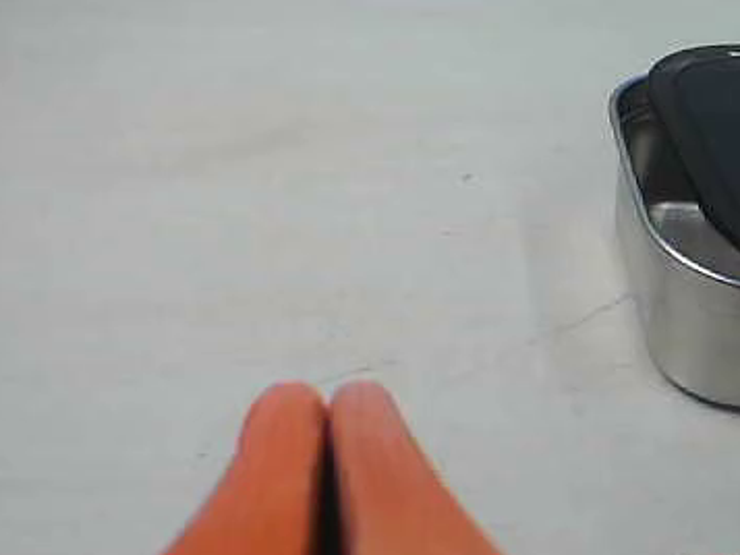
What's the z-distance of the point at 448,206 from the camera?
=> 46.7 centimeters
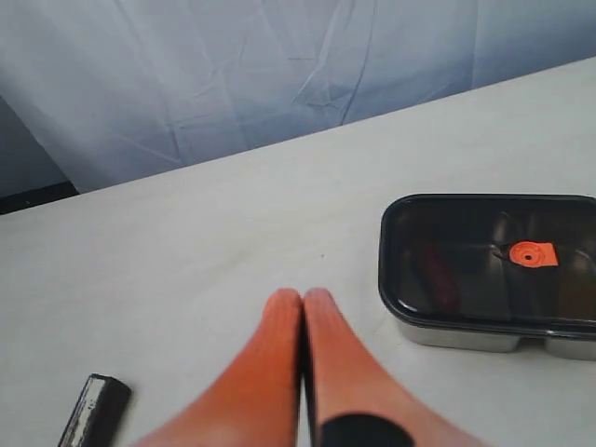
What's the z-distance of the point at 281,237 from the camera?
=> 56.7 centimeters
